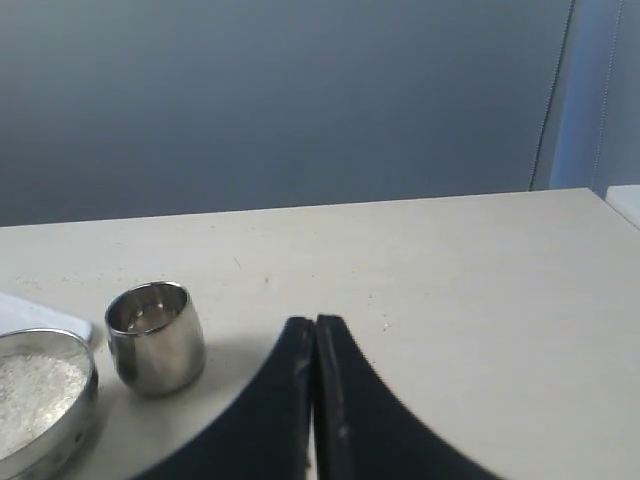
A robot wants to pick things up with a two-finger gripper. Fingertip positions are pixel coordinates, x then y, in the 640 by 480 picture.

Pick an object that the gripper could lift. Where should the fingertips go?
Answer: [[97, 353], [208, 314]]

